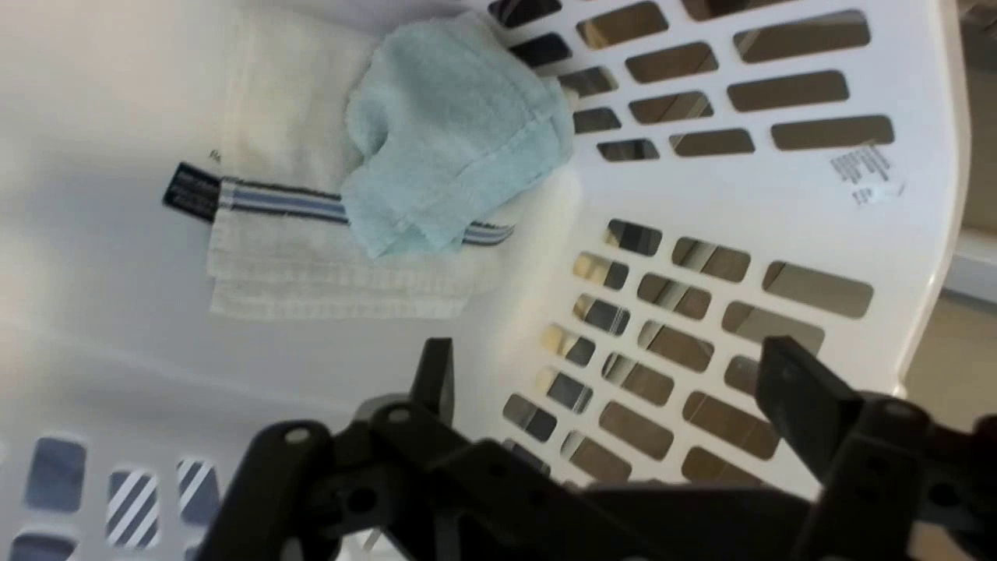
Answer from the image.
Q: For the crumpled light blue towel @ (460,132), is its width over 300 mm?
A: no
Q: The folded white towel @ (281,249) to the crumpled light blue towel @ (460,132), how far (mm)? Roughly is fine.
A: 129 mm
